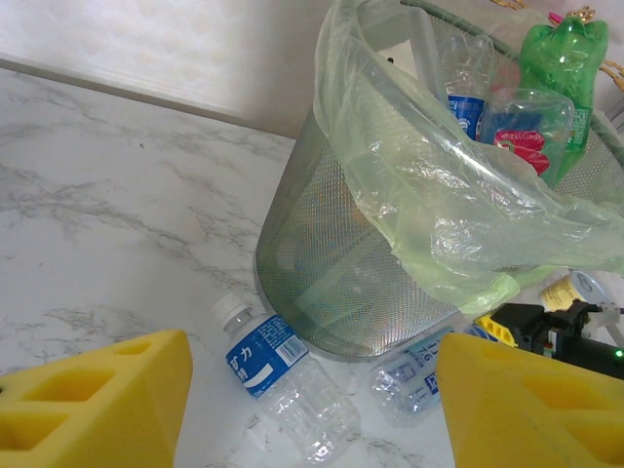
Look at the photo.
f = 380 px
**Question:** how far to the bin @ (331, 253) from the fingertips
Use inches. Roughly is fine.
**Answer:** ~9 inches

